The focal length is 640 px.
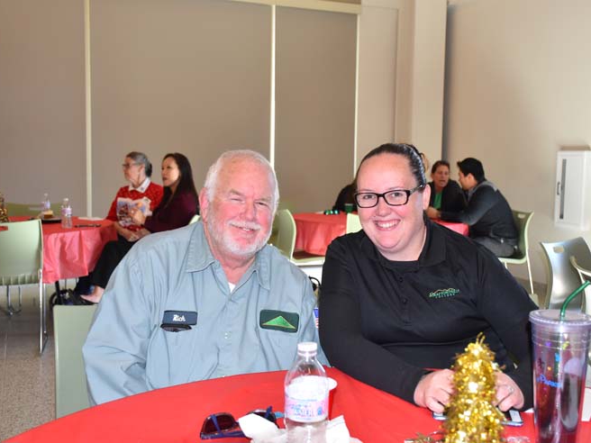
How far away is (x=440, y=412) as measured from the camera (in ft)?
4.67

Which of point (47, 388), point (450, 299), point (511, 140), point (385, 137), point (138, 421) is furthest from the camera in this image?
point (385, 137)

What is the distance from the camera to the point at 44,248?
5.06 m

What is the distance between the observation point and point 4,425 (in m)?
3.43

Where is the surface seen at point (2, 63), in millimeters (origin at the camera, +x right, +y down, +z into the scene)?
(-3417, -1843, 7460)

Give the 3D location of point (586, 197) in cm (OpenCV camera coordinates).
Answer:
(314, -26, 682)

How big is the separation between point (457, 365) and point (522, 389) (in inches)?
25.5

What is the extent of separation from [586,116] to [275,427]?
6.67 meters

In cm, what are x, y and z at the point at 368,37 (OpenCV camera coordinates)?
(107, -272, 938)

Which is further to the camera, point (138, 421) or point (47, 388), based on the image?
point (47, 388)

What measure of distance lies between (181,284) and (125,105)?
21.6 ft

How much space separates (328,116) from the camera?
9291 millimetres

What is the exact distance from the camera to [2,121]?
7550 mm

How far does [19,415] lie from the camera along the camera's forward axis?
11.7ft

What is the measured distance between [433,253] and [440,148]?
24.3ft

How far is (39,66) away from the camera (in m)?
7.64

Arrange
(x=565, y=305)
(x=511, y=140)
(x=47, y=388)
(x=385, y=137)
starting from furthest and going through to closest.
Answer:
(x=385, y=137) → (x=511, y=140) → (x=47, y=388) → (x=565, y=305)

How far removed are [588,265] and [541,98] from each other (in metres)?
4.02

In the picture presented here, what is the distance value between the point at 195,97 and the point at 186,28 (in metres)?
0.90

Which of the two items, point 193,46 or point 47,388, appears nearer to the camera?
point 47,388

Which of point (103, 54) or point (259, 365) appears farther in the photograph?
point (103, 54)

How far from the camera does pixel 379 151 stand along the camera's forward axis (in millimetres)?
2035

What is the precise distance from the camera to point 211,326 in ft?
6.42
